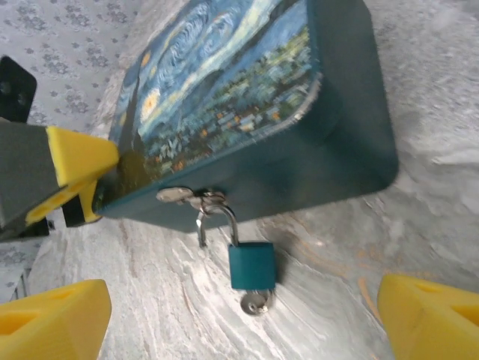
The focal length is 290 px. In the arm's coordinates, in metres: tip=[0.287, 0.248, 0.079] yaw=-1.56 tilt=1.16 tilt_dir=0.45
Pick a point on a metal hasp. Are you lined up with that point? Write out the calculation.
Metal hasp: pixel (179, 196)
Going straight down, the gripper lands at: (341, 308)
Gap right in the picture ≈ -0.039 m
Gap up in the picture ≈ 0.048 m
Picture right, in the arm's axes = (cos(yaw), sin(yaw)) = (cos(-1.56), sin(-1.56)) = (0.011, -1.000)
Picture up, in the arm's axes = (-sin(yaw), cos(yaw)) = (1.000, 0.011)
Move = gap right × picture right + gap up × picture up = -0.039 × (0.011, -1.000) + 0.048 × (1.000, 0.011) = (0.048, 0.040) m
Target = tip + move = (0.287, 0.248) + (0.048, 0.040) = (0.335, 0.288) m
Distance to move = √(0.048² + 0.040²) = 0.062 m
Lined up (within 0.02 m)? 0.062 ≥ 0.02, so no
